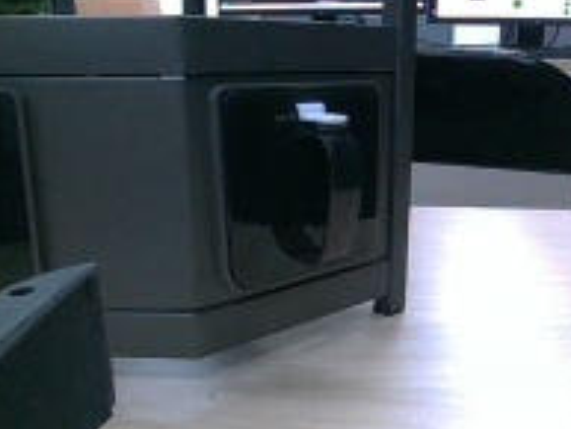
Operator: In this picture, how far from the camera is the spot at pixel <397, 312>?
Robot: It's 12.6 inches away.
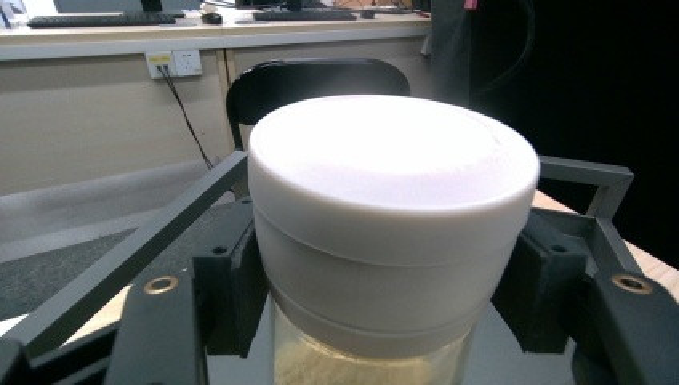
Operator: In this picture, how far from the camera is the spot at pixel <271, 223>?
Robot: It's 2.7 inches away.
